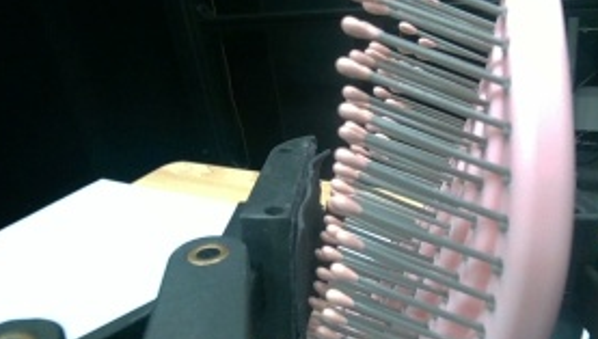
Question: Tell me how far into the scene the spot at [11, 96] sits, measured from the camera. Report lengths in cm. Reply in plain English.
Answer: Relative to the camera, the spot at [11, 96] sits at a depth of 112.5cm.

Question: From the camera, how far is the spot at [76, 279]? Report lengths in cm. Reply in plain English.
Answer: The estimated depth of the spot at [76, 279] from the camera is 39.9cm.

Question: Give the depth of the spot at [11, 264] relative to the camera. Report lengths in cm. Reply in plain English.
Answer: The photo places the spot at [11, 264] at a depth of 43.6cm.

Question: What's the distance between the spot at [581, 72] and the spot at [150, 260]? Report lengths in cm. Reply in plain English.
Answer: The straight-line distance between the spot at [581, 72] and the spot at [150, 260] is 149.2cm.

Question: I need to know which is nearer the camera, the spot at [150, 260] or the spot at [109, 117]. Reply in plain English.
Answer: The nearer to the camera, of the spot at [150, 260] and the spot at [109, 117], is the spot at [150, 260].

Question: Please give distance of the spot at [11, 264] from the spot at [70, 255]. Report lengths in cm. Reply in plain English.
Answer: The real-world distance between the spot at [11, 264] and the spot at [70, 255] is approximately 4.9cm.

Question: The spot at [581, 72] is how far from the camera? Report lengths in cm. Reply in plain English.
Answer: From the lens, the spot at [581, 72] is about 140.5cm away.

